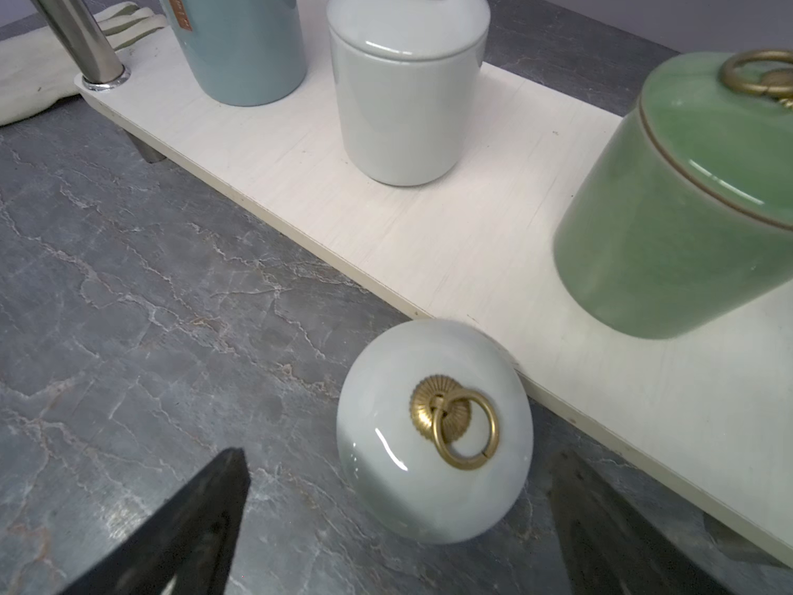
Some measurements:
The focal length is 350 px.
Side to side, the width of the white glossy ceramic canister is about 7.3 cm.
